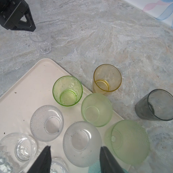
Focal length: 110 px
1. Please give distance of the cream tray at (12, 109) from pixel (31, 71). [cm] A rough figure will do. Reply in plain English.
The distance is about 12cm.
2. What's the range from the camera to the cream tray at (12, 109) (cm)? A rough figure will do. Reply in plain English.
Looks like 31cm.
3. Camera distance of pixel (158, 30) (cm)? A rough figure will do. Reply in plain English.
Roughly 50cm from the viewpoint.
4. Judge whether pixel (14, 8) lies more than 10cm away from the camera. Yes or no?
Yes.
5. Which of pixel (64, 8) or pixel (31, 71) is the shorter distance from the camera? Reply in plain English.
Pixel (31, 71) is the nearer one.
